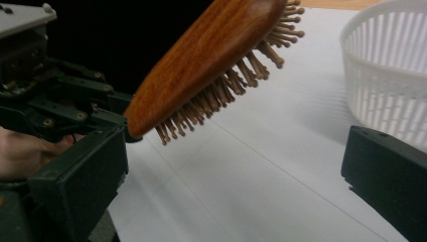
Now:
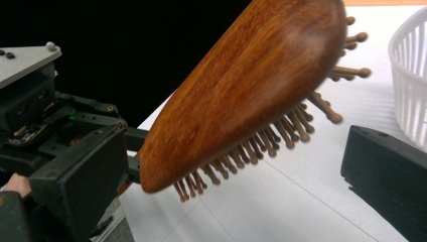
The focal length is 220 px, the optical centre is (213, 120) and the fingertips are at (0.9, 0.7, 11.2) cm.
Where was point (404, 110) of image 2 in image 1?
[354, 94]
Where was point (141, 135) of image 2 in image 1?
[127, 98]
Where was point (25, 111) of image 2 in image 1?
[19, 65]
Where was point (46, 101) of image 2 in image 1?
[38, 60]
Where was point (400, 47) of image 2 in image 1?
[351, 37]
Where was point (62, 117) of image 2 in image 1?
[51, 78]
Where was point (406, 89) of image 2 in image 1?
[356, 74]
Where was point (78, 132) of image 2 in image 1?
[66, 95]
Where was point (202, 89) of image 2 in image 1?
[188, 44]
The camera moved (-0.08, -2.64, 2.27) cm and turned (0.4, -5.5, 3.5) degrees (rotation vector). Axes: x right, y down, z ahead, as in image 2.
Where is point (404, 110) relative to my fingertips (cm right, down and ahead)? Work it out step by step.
Same point in image 1: (354, 94)
Lens distortion: small
Without the rotation = (354, 94) rotated by (-0.4, 5.5, -3.5) degrees = (384, 84)
Parallax in y = 84 - 110 = -26 px
Pixels from centre = 84 - 120 = -36 px
Depth = (focal length · move down - pixels from centre · move ahead) / parallax = (220 · (-2.64) - (-36) · 2.27) / (-26) = (-580.8 - (-81.72)) / (-26) = -499.08 / (-26) = 19.2 cm
Right of the camera ≈ 16.9 cm
Down from the camera ≈ -0.9 cm
From the fingertips = (right, down, depth) - fingertips = (16.9, -0.9, 19.2) - (0.9, 0.7, 11.2) = (16.0, -1.6, 8.0) cm
If I closed now, would that point be between the fingertips? no
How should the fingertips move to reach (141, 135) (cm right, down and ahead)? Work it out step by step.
Same point in image 1: (127, 98)
Lens distortion: small
Without the rotation = (127, 98) rotated by (-0.4, 5.5, -3.5) degrees = (149, 105)
Parallax in y = 105 - 135 = -30 px
Pixels from centre = 105 - 120 = -15 px
Depth = (focal length · move down - pixels from centre · move ahead) / parallax = (220 · (-2.64) - (-15) · 2.27) / (-30) = (-580.8 - (-34.05)) / (-30) = -546.75 / (-30) = 18.2 cm
Right of the camera = (x - centre x) · depth / focal length = (141 - 213) · 18.2 / 220 = -6.0 cm
Down from the camera = (y - centre y) · depth / focal length = (135 - 120) · 18.2 / 220 = 1.2 cm
From the fingertips = (right, down, depth) - fingertips = (-6.0, 1.2, 18.2) - (0.9, 0.7, 11.2) = (-6.9, 0.5, 7.0) cm
If I closed now, would that point be between the fingertips? no
